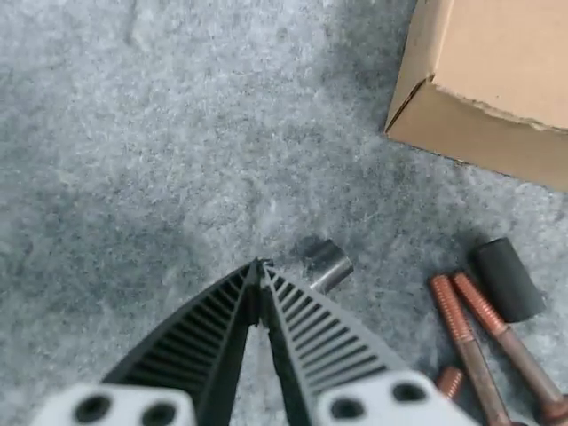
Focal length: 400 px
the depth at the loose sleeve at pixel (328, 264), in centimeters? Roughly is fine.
Estimated at 16cm.

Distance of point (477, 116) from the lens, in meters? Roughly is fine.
0.15m or so.

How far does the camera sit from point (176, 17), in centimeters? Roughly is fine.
About 20cm.

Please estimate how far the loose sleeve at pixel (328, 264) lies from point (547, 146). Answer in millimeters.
It's about 95mm.

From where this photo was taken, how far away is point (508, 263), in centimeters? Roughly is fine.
It's roughly 16cm from the lens.

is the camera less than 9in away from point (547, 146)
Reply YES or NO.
YES

